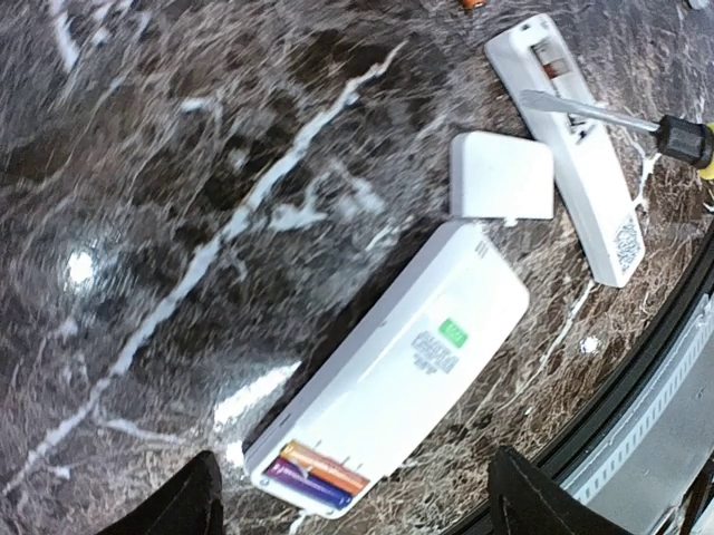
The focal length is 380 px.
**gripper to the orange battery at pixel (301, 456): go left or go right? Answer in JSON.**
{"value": "left"}

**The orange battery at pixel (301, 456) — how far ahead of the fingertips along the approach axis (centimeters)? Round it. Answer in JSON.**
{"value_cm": 3}

